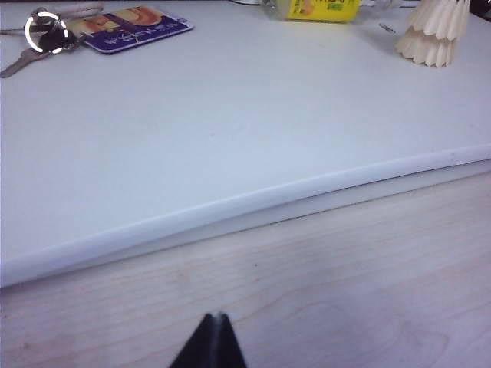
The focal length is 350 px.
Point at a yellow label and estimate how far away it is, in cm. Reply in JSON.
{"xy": [331, 13], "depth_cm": 40.7}
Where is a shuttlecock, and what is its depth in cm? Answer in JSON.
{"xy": [437, 21], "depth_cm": 33.8}
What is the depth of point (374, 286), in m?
0.24
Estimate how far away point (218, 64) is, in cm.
31.3
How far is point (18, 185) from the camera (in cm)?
18.6
